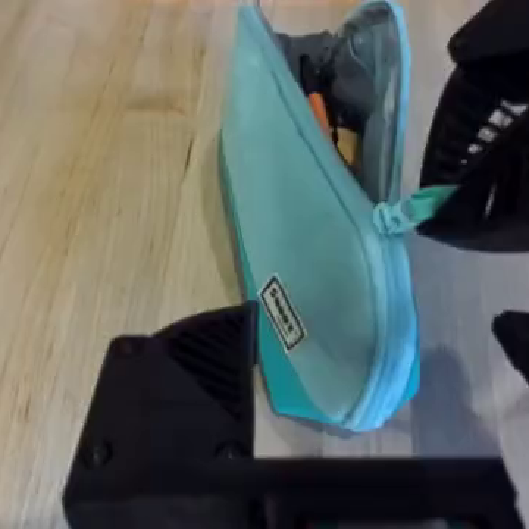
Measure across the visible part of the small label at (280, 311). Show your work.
Real span ≈ 3.2 cm
Edges: (267, 284), (297, 343)
Span in pixels = √((297 - 267)² + (343 - 284)²) = 66 px
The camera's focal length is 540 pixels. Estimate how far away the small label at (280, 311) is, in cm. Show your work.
Depth = focal length × real span / span in pixels = 540 × 3.2 / 66 = 26.2 cm
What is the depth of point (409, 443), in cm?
27.0
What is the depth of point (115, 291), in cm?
29.4
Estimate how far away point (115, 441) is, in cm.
11.1
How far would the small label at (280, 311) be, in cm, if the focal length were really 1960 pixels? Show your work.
Depth = focal length × real span / span in pixels = 1960 × 3.2 / 66 = 95.0 cm
